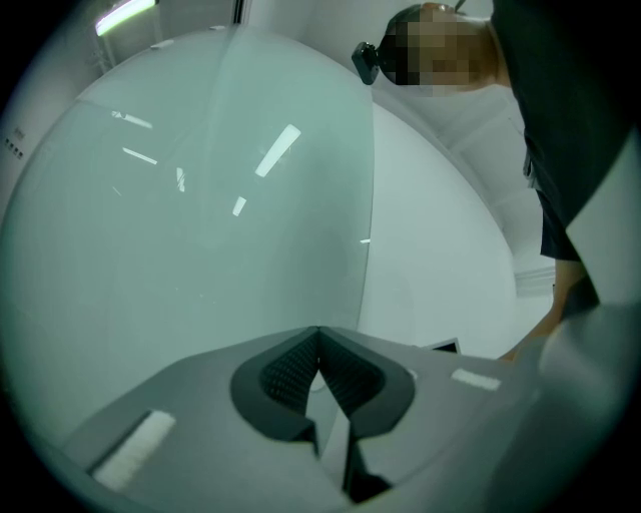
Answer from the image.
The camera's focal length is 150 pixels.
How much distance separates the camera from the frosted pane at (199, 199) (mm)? The camera is 307 mm from the frosted pane at (199, 199).
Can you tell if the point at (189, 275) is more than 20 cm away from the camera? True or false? true
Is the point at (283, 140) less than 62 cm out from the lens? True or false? true
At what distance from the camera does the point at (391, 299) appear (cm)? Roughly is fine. It's roughly 40 cm from the lens.
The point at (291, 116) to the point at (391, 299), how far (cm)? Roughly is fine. Straight line: 72 cm.
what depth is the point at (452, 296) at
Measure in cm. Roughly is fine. Roughly 48 cm.
